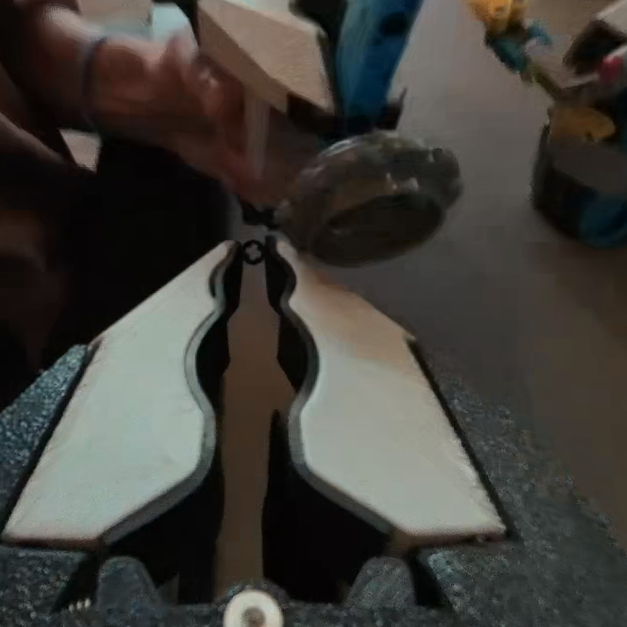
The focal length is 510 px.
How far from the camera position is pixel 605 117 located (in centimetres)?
20.1

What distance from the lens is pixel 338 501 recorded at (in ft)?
0.226

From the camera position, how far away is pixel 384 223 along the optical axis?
0.357ft

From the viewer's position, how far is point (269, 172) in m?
0.220

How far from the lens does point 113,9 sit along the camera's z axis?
1.662 metres

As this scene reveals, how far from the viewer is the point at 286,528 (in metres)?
0.240

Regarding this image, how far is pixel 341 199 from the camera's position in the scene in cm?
10.3
